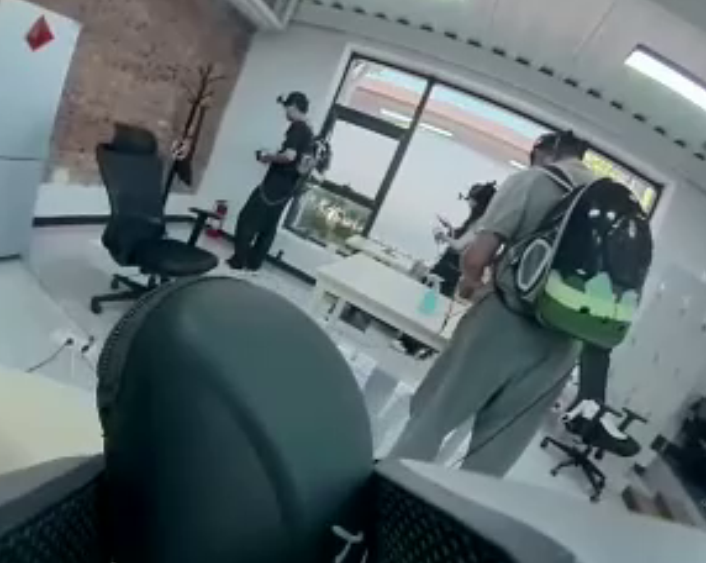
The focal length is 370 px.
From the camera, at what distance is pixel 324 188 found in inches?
169.71

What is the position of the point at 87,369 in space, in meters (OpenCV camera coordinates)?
(-1.164, 0.408, 1.357)

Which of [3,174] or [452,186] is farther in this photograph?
[452,186]

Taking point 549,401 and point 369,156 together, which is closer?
point 549,401

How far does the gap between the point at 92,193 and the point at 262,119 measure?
84.14 inches

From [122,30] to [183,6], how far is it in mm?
746

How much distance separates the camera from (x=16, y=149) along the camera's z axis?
144.0 cm

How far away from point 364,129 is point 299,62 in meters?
1.05

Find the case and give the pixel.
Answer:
(230,556)

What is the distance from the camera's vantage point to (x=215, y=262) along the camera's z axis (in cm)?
210.6

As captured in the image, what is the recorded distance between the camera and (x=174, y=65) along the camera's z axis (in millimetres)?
2975

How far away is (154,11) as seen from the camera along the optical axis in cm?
245.4

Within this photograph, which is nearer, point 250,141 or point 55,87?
point 55,87

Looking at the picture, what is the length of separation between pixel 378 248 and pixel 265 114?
2.06 meters

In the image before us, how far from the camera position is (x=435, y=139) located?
398.1cm

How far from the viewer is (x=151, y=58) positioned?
8.825 ft

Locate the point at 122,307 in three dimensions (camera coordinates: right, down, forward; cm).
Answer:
(-136.1, 16.0, 192.7)

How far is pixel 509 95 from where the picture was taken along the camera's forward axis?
3534 mm
